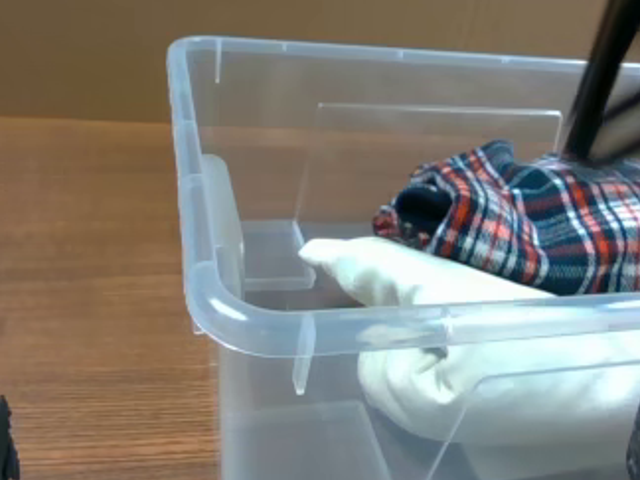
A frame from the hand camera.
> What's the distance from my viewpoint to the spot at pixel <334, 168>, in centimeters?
approximately 45.0 cm
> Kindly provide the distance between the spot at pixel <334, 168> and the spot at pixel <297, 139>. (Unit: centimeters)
approximately 3.7 cm
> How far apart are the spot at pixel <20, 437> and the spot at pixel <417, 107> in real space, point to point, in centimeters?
approximately 30.8 cm
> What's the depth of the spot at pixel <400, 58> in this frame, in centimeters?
approximately 42.0 cm
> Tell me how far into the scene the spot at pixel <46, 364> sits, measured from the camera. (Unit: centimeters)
approximately 33.4 cm
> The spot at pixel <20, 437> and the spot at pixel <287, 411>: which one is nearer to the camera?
the spot at pixel <287, 411>
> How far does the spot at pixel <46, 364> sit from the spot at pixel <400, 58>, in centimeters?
approximately 28.1 cm
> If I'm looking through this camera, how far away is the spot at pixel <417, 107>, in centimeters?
approximately 44.0 cm
